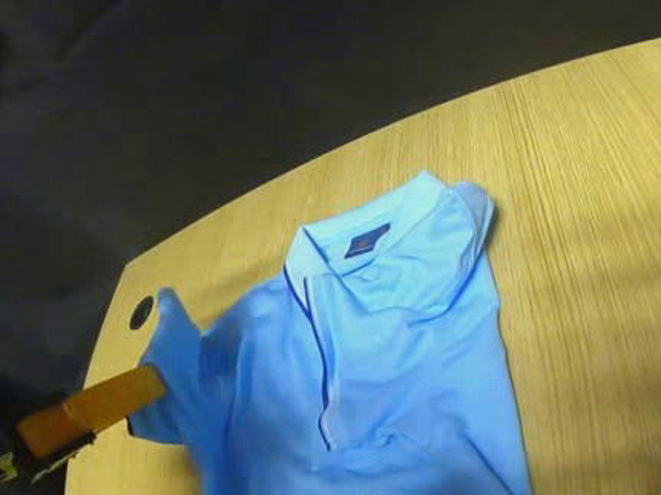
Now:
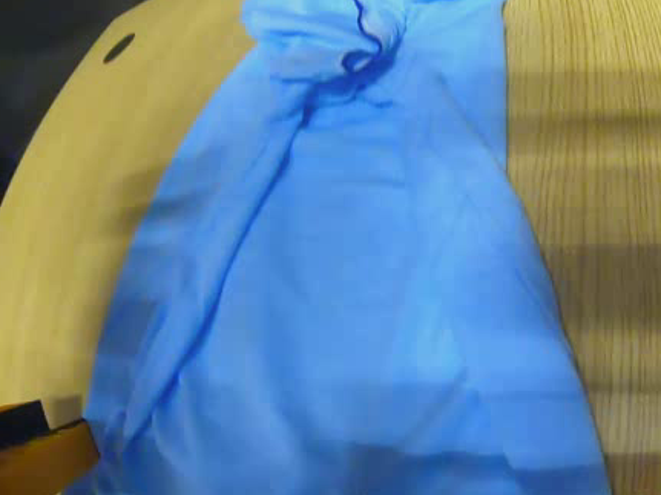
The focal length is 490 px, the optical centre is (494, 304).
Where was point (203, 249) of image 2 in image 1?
out of view
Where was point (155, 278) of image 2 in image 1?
out of view
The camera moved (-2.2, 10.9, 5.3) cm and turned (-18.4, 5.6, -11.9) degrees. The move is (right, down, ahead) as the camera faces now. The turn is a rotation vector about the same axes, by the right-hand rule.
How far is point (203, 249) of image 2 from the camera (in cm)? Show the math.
Match in image 1: out of view, so can't triangulate
Depth by eye ≈ 21.9 cm
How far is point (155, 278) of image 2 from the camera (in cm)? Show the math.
Match in image 1: out of view, so can't triangulate
Depth by eye ≈ 22.9 cm
